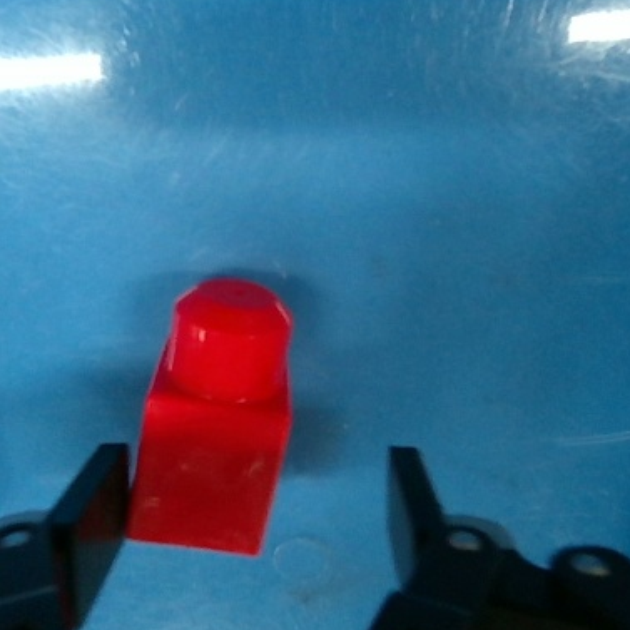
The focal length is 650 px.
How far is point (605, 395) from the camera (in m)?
0.176
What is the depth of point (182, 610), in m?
0.191
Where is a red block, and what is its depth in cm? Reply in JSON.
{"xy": [219, 403], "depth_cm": 13.3}
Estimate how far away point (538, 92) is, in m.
0.152
